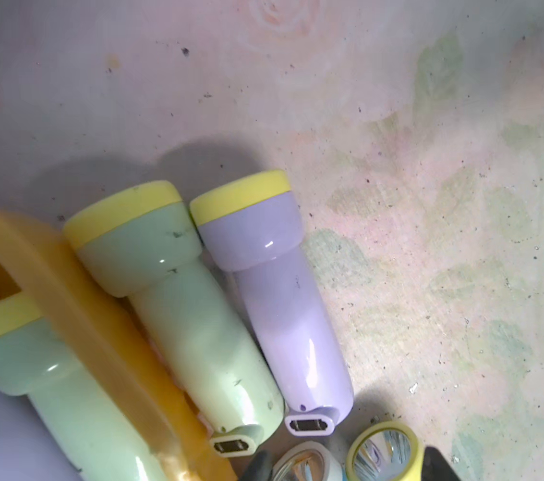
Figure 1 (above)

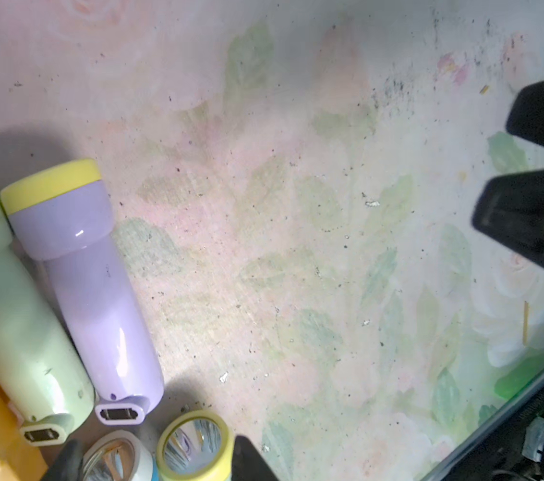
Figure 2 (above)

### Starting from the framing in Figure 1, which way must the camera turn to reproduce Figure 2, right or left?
Right

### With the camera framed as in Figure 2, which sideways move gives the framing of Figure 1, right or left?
Left

